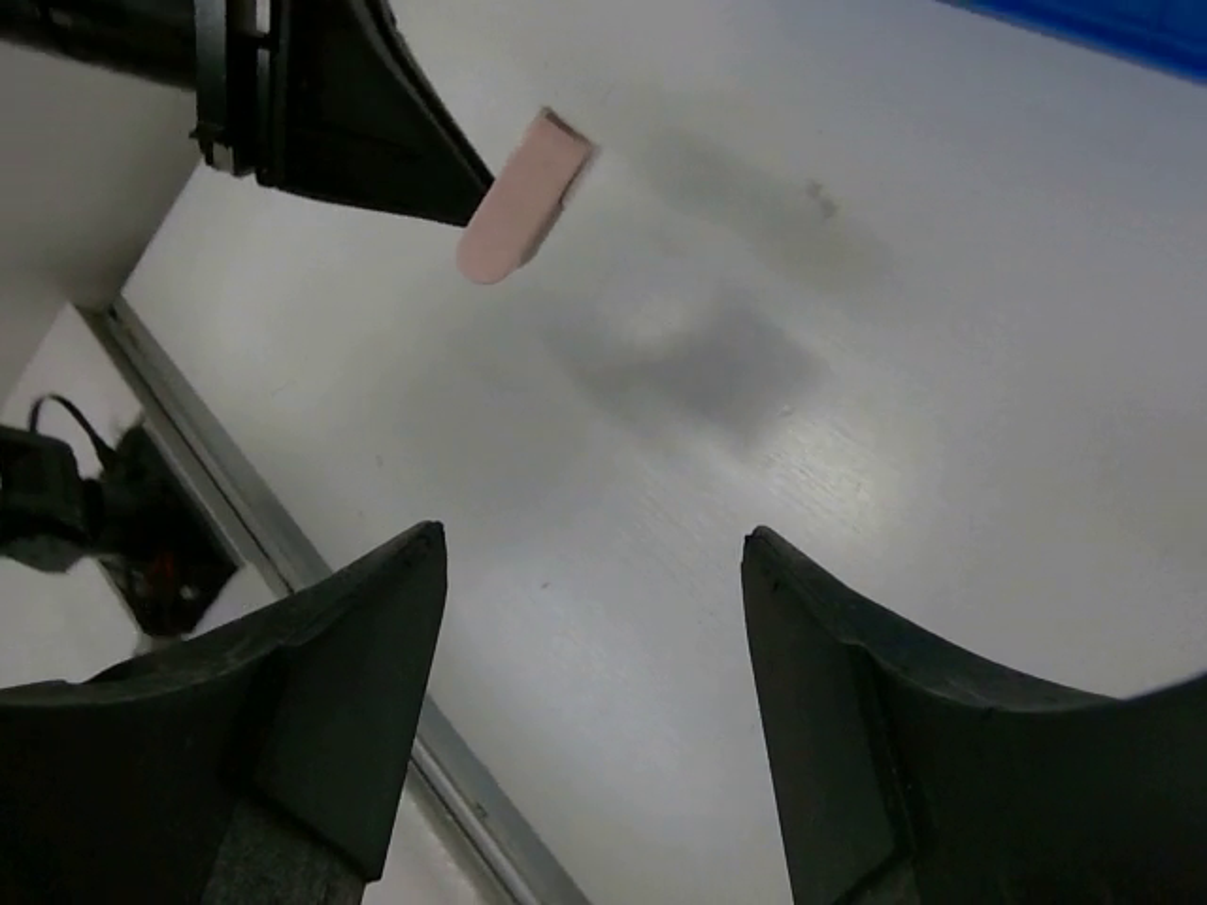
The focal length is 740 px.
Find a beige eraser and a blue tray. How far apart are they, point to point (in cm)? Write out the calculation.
Beige eraser: pixel (517, 212), depth ≈ 27.0 cm
Blue tray: pixel (1162, 32), depth ≈ 34.0 cm
Gap across the image ≈ 30.8 cm
Depth gap = 34.0 - 27.0 = 7.0 cm
Distance = √(gap across the image² + depth gap²) = √(30.8² + 7.0²) = 31.6 cm
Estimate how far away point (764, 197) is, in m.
0.43
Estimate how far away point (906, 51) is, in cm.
41.1
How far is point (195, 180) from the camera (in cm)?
69.8
